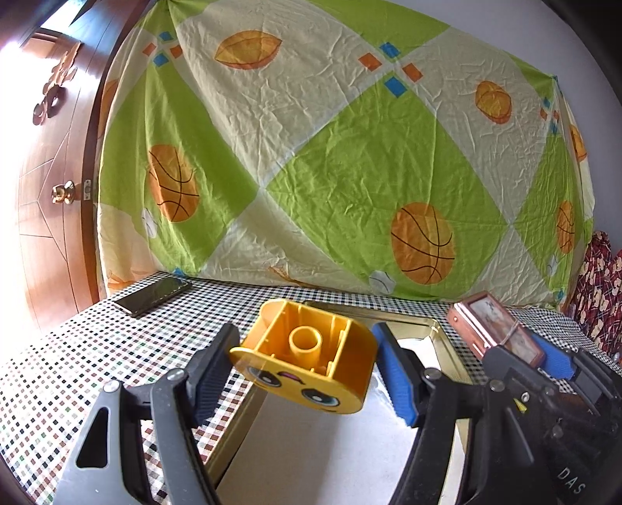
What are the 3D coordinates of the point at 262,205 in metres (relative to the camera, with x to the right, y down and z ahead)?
(-0.079, -0.115, 0.438)

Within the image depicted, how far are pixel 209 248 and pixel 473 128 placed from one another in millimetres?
614

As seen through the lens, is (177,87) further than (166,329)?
Yes

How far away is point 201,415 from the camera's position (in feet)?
0.216

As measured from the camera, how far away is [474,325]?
112mm

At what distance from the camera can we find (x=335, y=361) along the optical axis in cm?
8.2

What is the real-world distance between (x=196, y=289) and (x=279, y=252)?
184mm

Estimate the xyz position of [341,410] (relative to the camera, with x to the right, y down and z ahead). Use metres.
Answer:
(0.017, 0.067, 0.094)

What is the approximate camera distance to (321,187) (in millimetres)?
403

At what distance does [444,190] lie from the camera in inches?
15.21

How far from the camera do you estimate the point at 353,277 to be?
47.3cm

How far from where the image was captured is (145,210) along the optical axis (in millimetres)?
429

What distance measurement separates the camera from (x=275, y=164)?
15.68 inches

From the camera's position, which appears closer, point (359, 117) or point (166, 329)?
point (166, 329)

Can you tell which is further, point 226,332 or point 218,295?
point 218,295

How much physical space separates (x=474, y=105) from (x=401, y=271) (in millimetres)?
422

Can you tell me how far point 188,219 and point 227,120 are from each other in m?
0.210

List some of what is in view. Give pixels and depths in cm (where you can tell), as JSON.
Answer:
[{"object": "checkered cloth", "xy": [96, 350]}, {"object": "wooden door", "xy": [50, 194]}, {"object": "patterned sheet", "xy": [311, 155], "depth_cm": 38.7}, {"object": "yellow toy block", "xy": [306, 357], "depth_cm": 8.7}, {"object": "dark phone", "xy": [155, 295], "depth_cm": 37.2}, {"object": "gold metal tray", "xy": [439, 334], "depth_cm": 26.7}]
